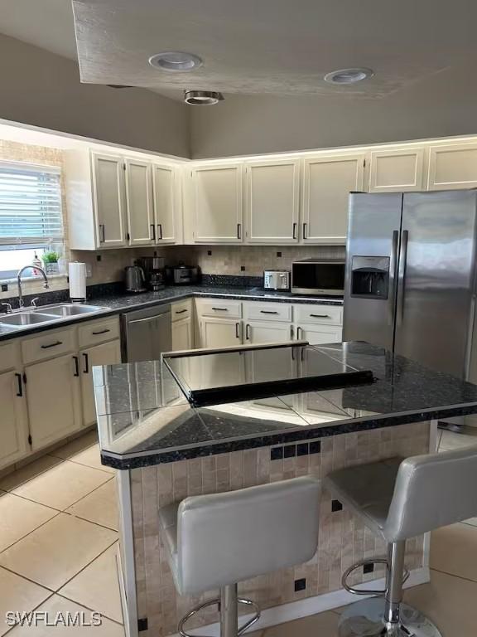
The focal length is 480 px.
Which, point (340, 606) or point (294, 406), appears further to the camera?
point (340, 606)

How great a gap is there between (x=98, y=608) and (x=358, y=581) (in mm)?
1118

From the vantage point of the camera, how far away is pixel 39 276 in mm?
4000

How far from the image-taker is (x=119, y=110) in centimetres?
392

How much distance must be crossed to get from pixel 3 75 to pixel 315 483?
3001 millimetres

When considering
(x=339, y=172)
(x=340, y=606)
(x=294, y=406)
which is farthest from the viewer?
(x=339, y=172)

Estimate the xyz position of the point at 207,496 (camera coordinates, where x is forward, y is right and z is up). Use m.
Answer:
(1.28, -0.08, -0.47)

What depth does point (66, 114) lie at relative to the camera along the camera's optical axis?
3410 millimetres

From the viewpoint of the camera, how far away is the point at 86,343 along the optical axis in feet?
11.8

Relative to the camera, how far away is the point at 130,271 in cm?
480

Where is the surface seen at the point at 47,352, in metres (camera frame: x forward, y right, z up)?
(3.28, -1.30, -0.23)

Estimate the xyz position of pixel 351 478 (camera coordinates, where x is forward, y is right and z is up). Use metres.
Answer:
(1.84, 0.43, -0.61)

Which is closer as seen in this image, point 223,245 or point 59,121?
point 59,121

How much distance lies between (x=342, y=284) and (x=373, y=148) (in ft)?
3.96

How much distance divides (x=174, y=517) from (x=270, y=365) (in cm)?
81

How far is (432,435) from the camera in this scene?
2072 millimetres

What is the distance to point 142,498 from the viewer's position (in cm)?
169

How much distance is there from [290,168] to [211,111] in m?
0.97

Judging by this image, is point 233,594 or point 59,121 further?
point 59,121

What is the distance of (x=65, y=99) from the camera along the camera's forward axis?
3.39 m

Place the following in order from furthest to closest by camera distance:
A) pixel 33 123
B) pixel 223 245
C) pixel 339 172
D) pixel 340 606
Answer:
pixel 223 245
pixel 339 172
pixel 33 123
pixel 340 606

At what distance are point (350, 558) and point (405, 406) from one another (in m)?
0.77

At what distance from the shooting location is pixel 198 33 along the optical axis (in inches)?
61.5
